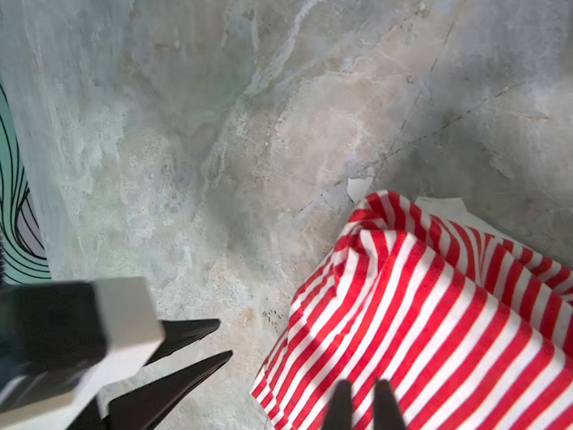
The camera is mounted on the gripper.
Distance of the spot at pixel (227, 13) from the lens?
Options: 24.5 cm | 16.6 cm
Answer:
24.5 cm
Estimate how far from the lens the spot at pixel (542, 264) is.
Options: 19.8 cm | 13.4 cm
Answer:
13.4 cm
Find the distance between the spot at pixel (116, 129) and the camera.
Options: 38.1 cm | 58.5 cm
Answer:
38.1 cm
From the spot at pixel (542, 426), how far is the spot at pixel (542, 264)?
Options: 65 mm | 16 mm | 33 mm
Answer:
65 mm
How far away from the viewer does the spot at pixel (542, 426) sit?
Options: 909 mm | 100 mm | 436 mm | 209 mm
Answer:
100 mm
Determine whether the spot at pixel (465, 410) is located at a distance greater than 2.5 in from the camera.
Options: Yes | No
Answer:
Yes
